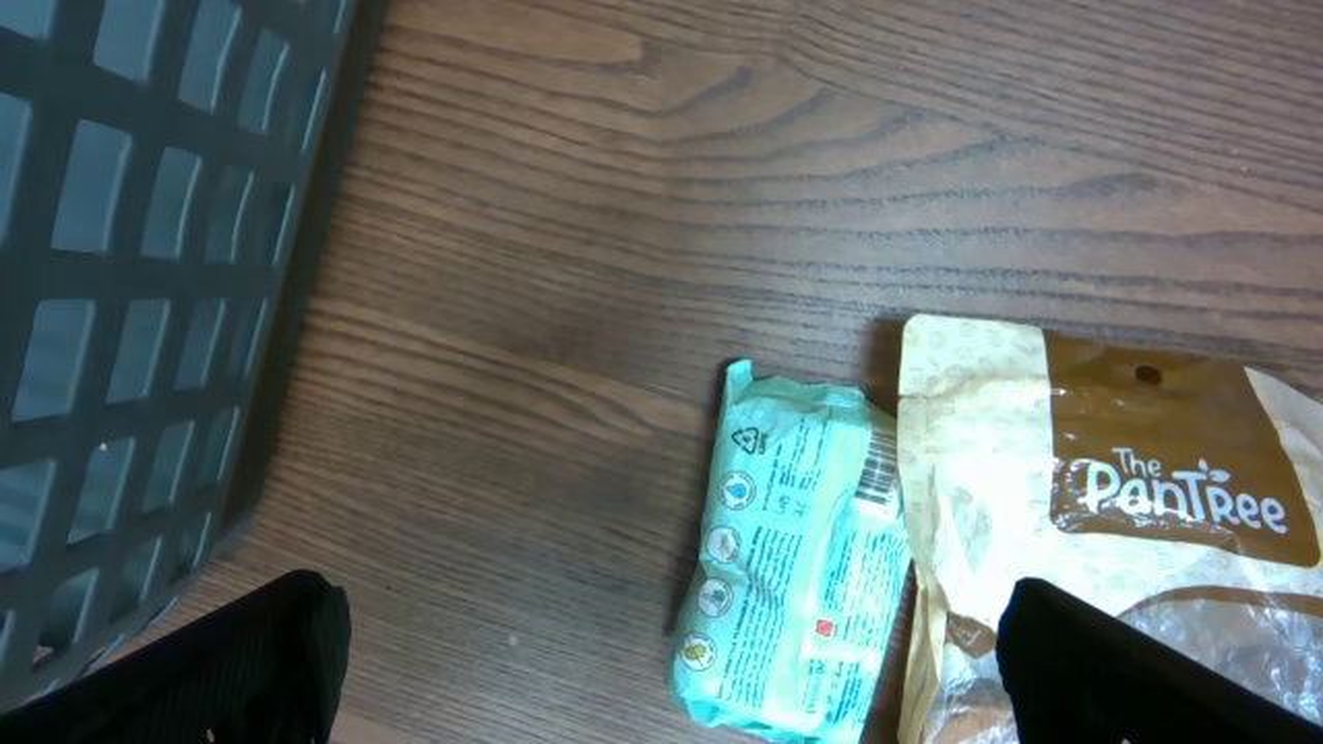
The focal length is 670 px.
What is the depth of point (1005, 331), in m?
0.214
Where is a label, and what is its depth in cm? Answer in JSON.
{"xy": [1173, 463], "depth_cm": 19.6}
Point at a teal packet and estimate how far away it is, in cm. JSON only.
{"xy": [792, 602], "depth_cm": 22.6}
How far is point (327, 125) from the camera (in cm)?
22.2
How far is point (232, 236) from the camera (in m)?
0.183
